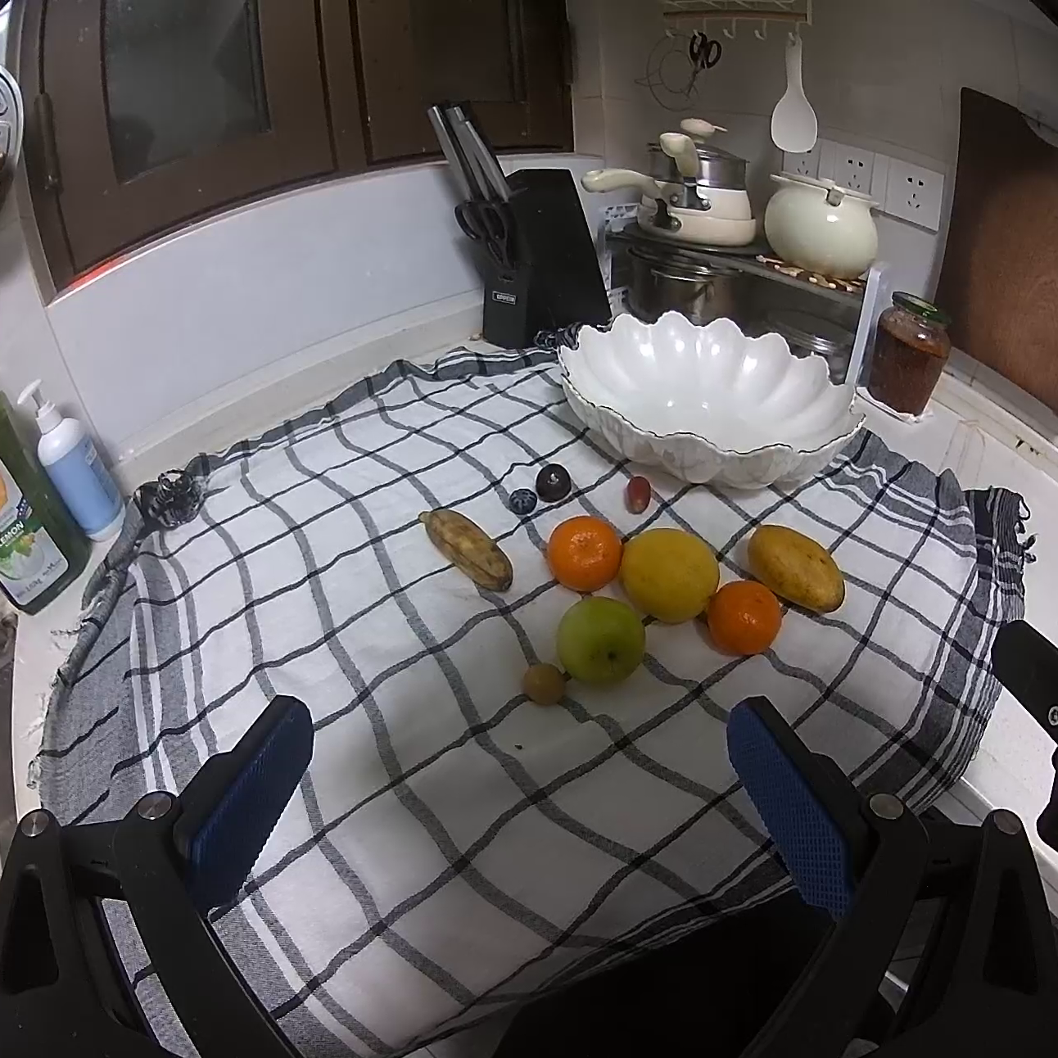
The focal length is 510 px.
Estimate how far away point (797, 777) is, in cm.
7.3
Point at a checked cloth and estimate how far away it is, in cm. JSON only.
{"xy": [473, 847], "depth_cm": 21.7}
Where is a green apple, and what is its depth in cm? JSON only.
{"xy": [600, 634], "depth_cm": 25.9}
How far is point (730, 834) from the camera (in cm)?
21.3
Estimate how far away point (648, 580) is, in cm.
28.7
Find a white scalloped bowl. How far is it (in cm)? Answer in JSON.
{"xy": [705, 404], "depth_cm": 49.5}
